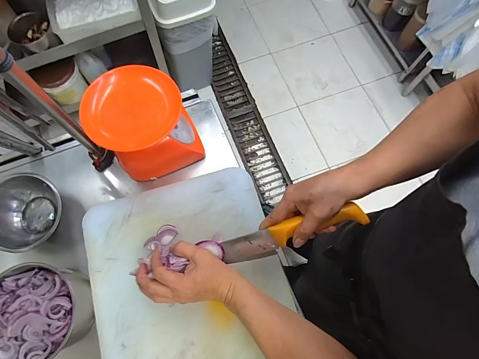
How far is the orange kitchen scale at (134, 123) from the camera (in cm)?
50.9
